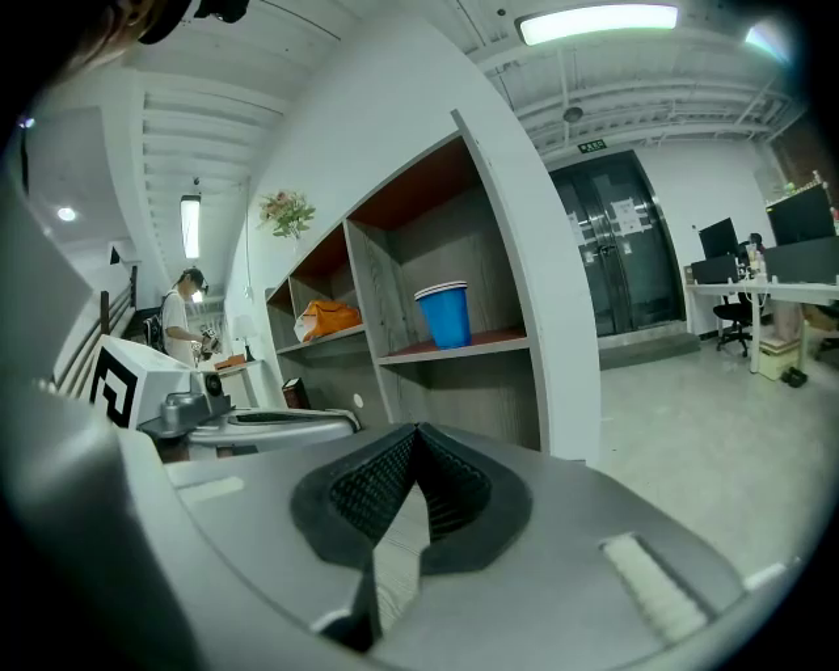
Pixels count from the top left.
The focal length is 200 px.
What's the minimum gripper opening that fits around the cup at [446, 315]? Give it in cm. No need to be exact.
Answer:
roughly 6 cm
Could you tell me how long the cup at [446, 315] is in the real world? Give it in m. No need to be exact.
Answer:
roughly 0.08 m
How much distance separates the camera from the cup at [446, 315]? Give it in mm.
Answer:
roughly 249 mm
